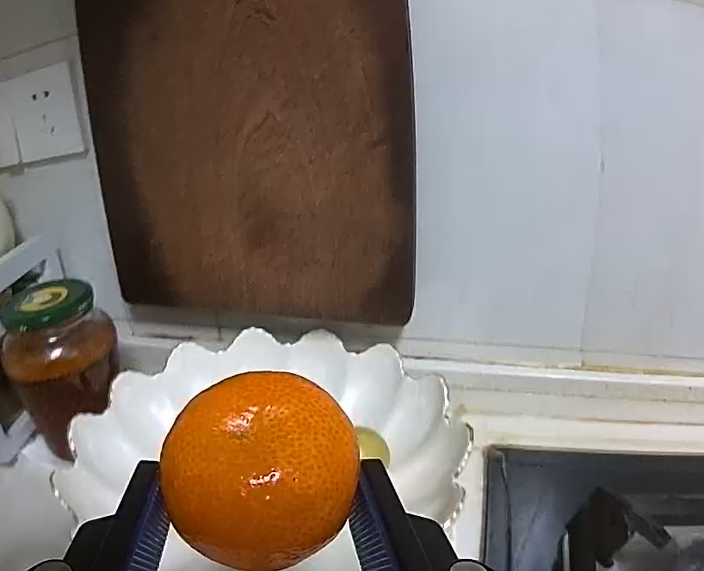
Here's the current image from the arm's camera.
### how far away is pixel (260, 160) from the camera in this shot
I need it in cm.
39.0 cm

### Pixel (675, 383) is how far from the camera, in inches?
16.3 in

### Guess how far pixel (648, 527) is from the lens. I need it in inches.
10.1 in

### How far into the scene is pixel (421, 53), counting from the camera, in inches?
14.3 in

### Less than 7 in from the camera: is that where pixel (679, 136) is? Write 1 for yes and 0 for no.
0

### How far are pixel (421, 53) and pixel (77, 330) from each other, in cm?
33.6 cm

